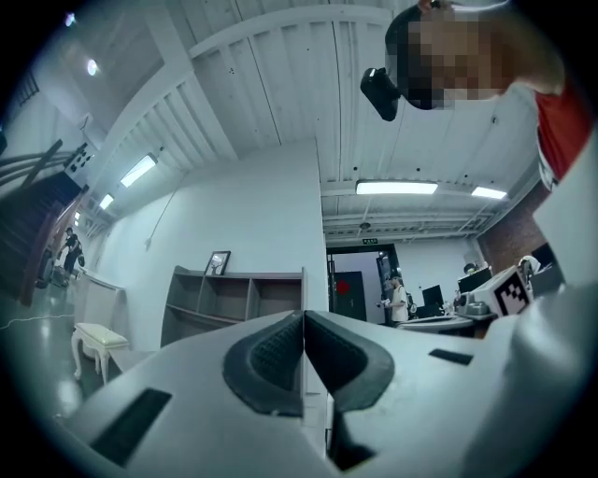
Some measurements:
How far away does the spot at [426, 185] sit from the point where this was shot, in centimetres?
136.0 centimetres

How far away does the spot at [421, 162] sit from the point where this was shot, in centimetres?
150.4 centimetres

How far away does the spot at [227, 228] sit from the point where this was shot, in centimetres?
101.5 centimetres

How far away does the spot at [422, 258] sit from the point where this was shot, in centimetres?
284.9 centimetres

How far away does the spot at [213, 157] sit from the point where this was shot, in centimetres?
164.9 centimetres

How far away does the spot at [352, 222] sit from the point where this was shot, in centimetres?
252.5 centimetres

